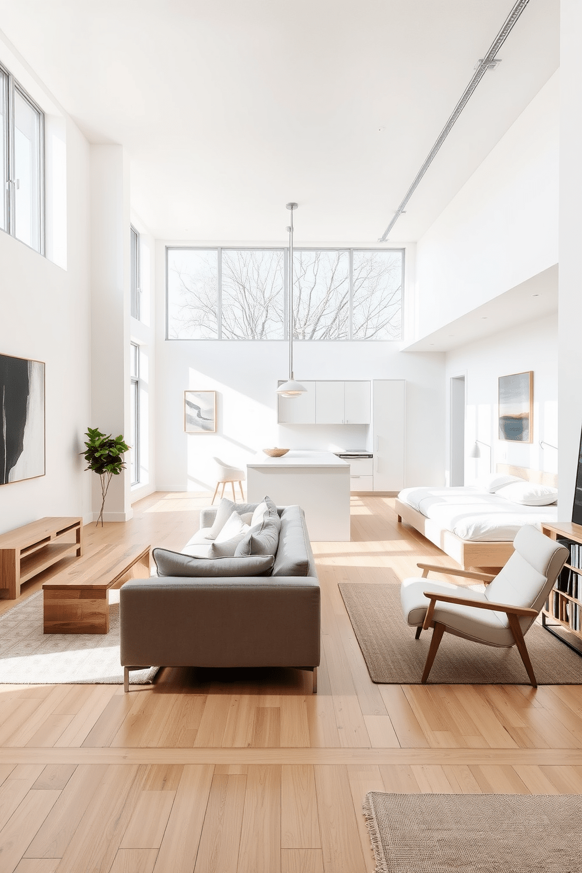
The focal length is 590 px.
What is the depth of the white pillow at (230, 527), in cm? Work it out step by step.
Endpoints: (236, 511), (214, 544)
Physical size ~ 27.2 cm
Size in pixels = sqrt((236 - 214)**2 + (544 - 511)**2) = 40 px
Depth = focal length * physical size / size in pixels = 590 * 27.2 / 40 = 401.2 cm
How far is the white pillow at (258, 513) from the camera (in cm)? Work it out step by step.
Endpoints: (267, 502), (251, 527)
Physical size ~ 20.7 cm
Size in pixels = sqrt((267 - 251)**2 + (527 - 502)**2) = 30 px
Depth = focal length * physical size / size in pixels = 590 * 20.7 / 30 = 407.1 cm
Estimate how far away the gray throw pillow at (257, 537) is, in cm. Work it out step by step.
Endpoints: (236, 548), (277, 548)
Physical size ~ 23.8 cm
Size in pixels = 277 - 236 = 41 px
Depth = focal length * physical size / size in pixels = 590 * 23.8 / 41 = 342.5 cm
